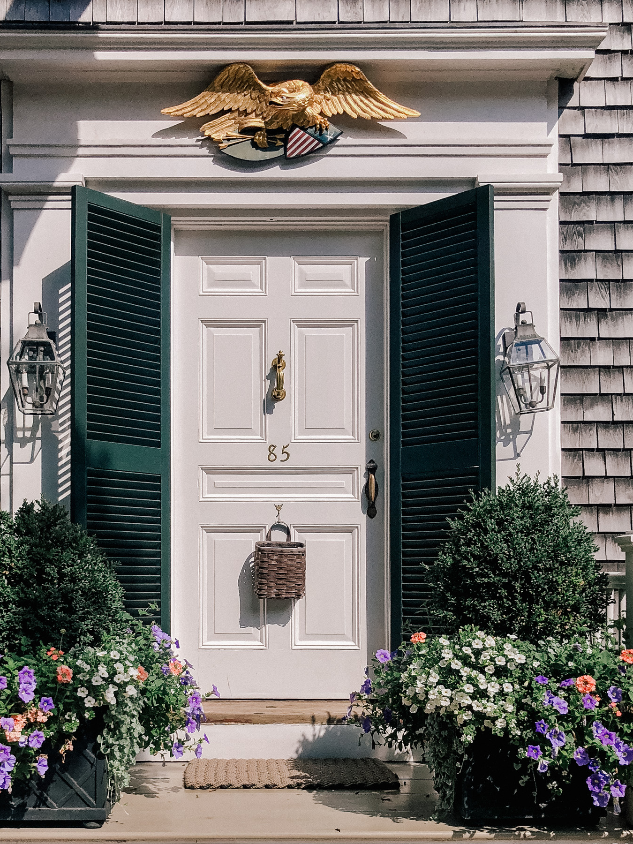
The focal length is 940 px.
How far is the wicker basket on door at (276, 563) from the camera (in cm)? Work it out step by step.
Edges: (287, 528), (287, 599)
Actual size ≈ 29.8 cm
Apparent size = 599 − 528 = 71 px
Depth = focal length × actual size / apparent size = 940 × 29.8 / 71 = 394.5 cm
